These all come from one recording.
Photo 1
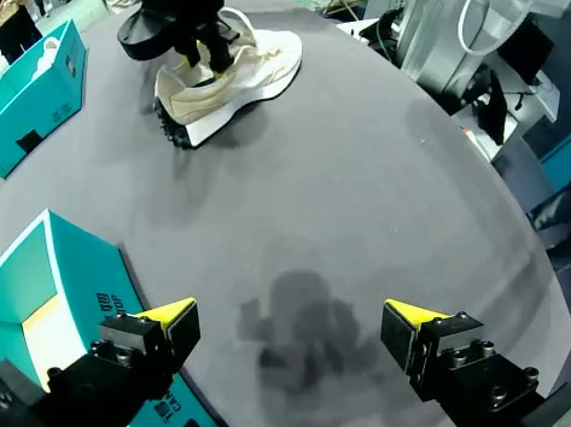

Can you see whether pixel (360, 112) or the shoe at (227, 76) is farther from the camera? pixel (360, 112)
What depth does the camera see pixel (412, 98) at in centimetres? 41.2 cm
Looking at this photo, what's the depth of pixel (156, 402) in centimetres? 16.1 cm
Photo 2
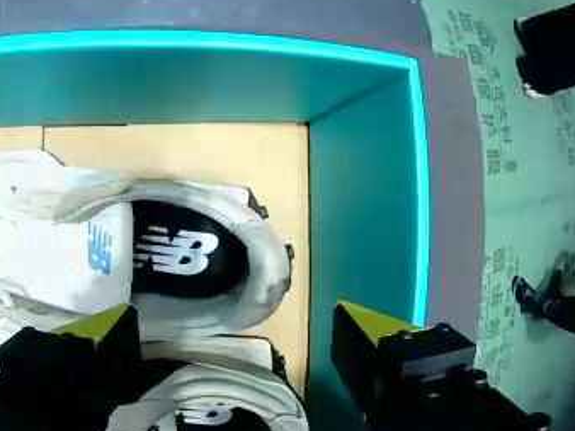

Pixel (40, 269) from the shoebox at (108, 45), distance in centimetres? 11.5 cm
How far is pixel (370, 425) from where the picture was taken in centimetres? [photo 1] 22.3 cm
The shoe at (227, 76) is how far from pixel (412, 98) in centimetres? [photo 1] 34.2 cm
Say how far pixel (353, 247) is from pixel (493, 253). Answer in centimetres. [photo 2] 157.6 cm
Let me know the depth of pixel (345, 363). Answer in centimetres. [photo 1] 25.5 cm
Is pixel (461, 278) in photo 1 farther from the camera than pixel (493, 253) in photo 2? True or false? false
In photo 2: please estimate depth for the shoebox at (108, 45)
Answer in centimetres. 11.7 cm
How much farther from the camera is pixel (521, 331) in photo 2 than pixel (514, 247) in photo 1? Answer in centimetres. 132.3 cm
